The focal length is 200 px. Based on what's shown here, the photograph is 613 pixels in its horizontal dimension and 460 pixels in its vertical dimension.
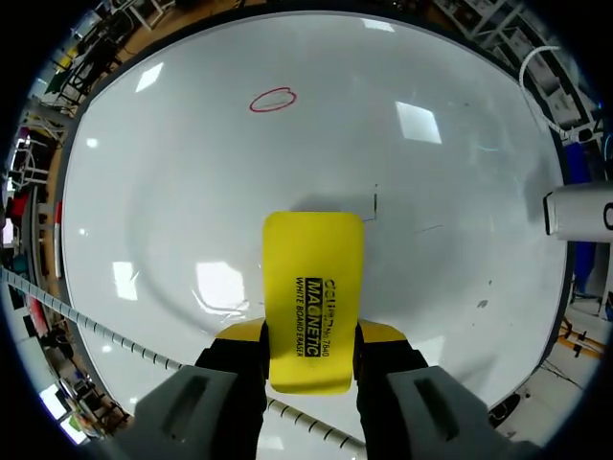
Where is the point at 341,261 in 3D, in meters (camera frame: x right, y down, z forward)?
(0.015, 0.013, 0.097)

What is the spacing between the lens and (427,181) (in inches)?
4.99

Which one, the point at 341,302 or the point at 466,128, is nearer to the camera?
the point at 341,302

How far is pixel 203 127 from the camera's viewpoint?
0.125 m

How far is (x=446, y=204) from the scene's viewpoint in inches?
5.01

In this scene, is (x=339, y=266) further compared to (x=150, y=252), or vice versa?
(x=150, y=252)

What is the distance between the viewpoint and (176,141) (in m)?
0.125

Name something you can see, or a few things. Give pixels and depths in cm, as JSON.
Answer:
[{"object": "eraser", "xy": [313, 291], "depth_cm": 9.6}]

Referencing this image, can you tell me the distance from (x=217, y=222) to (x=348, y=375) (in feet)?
0.418

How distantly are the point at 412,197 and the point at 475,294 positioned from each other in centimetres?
10.8

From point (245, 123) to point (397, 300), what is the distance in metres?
0.168

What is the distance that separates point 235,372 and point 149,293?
0.129 m

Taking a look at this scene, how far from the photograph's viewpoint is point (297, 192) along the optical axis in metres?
0.127

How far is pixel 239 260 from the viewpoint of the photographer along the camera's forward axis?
127mm

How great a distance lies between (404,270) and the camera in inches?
5.03

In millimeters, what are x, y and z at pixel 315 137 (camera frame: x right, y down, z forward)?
(3, -66, 126)

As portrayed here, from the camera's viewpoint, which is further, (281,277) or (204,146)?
(204,146)

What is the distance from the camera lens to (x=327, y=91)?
125 millimetres
